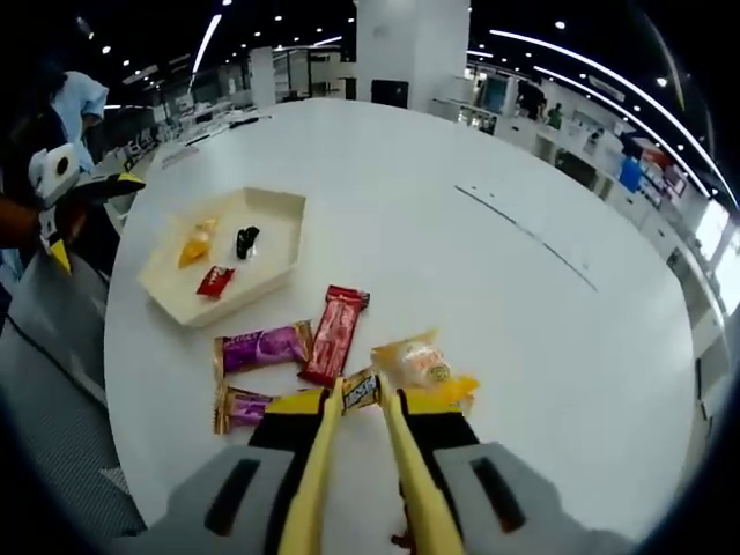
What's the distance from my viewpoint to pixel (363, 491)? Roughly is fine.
11 centimeters
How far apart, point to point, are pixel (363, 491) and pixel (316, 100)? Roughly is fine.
184 centimeters
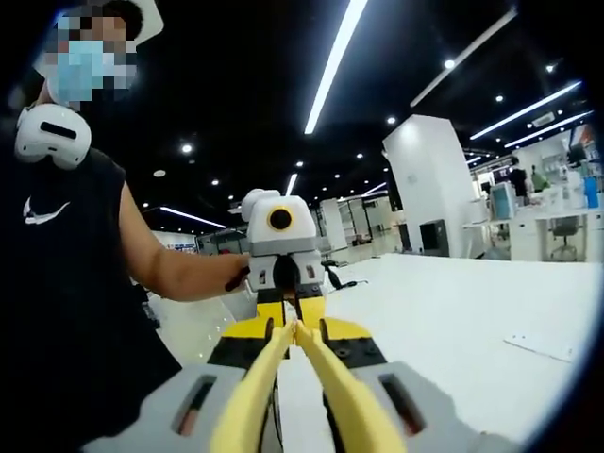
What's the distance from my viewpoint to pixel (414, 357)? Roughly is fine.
39 centimeters
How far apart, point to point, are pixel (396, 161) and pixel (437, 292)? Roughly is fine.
300 centimeters
